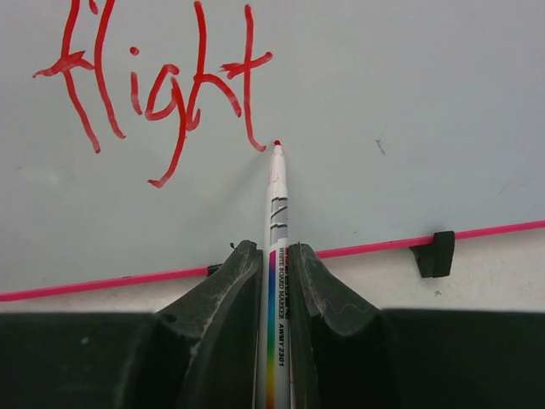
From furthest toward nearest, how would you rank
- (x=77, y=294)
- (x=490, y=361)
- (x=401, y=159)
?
(x=77, y=294) > (x=401, y=159) > (x=490, y=361)

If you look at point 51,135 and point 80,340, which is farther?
point 51,135

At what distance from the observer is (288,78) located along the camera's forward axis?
177 mm

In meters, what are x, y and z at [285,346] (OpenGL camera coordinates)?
(0.004, -0.043, -0.113)

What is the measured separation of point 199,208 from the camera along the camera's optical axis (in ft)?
0.659

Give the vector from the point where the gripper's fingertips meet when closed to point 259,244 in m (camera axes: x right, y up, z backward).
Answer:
(-0.008, -0.006, -0.068)

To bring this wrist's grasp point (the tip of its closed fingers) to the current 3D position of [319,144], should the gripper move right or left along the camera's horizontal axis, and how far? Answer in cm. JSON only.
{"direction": "right", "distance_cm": 2.4}

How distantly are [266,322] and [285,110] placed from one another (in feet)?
0.353

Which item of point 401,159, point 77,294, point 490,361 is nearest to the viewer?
point 490,361

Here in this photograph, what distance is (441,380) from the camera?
2.8 centimetres

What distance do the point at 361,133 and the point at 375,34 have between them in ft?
0.159

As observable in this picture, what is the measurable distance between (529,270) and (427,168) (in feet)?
0.420

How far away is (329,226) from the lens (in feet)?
0.721

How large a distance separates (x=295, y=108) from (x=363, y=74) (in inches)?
1.47

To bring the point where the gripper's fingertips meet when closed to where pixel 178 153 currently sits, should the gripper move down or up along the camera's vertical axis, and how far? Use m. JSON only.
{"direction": "up", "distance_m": 0.043}

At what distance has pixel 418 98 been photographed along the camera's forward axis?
192 millimetres

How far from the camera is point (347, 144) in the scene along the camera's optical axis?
0.649ft

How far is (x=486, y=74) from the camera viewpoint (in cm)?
19.2

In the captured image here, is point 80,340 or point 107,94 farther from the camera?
point 107,94

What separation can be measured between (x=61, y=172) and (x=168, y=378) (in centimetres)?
17.2

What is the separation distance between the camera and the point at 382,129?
0.197 meters

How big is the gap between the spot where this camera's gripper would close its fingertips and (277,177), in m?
0.037

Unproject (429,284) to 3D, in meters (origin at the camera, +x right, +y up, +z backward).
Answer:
(0.108, -0.055, -0.250)

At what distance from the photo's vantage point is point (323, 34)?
0.170 meters

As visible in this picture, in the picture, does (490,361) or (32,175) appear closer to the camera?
(490,361)

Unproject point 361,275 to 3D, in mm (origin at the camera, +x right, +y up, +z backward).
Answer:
(60, -48, -249)

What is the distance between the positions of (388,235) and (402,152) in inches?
2.17
